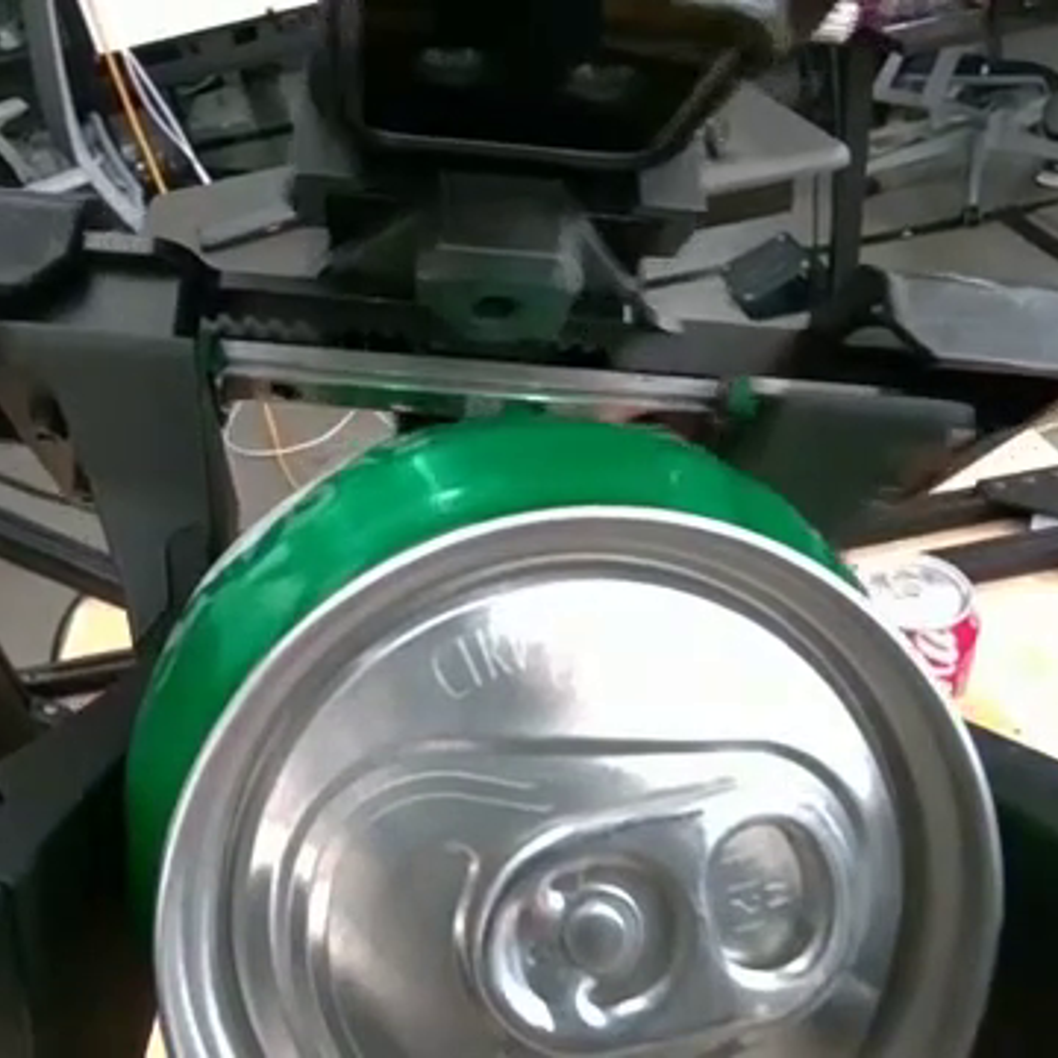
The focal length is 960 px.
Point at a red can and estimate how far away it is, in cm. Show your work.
Position in the image: (918, 586)
Opposite edges: (894, 560), (975, 657)
Apparent span = √((975 - 894)² + (657 - 560)²) = 126 px
Actual span ≈ 5.8 cm
Distance = focal length × actual span / apparent span = 960 × 5.8 / 126 = 44.2 cm
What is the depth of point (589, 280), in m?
0.150
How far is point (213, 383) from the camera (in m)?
0.137
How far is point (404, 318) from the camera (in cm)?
14.8
